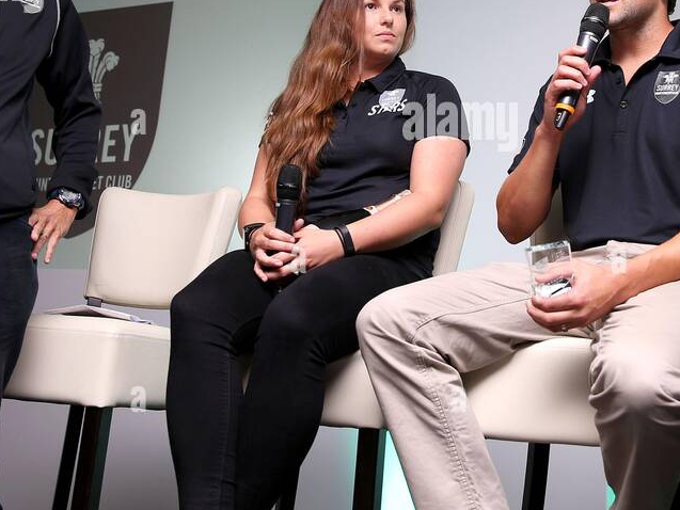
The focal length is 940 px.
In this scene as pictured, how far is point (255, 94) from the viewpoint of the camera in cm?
473

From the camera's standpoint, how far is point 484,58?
402cm

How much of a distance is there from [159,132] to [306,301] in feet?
10.8

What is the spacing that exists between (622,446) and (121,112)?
4.02m

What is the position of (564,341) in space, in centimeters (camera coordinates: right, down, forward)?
(43, 17, 177)

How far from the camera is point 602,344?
159cm

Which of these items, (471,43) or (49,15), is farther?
(471,43)

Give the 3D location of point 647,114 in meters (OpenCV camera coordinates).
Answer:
(0.64, -0.29, 1.88)

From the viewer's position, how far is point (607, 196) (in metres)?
1.86

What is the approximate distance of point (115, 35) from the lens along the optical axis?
5.23 metres

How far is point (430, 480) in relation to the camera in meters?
1.67

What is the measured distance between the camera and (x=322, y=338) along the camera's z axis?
183 centimetres

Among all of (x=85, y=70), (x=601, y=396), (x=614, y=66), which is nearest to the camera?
(x=601, y=396)

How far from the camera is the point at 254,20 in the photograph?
15.8 feet

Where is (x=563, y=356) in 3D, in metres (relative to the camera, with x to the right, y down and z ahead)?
(0.42, 0.19, 1.75)

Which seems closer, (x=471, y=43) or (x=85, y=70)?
(x=85, y=70)

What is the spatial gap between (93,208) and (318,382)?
341 cm

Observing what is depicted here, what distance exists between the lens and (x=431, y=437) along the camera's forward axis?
5.59ft

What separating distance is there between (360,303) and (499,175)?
7.01 feet

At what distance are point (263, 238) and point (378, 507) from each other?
0.63 m

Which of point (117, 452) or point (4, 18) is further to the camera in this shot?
point (117, 452)

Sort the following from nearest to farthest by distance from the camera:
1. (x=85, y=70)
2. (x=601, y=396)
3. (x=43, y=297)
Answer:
(x=601, y=396) → (x=85, y=70) → (x=43, y=297)

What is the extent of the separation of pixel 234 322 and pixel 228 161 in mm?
2826
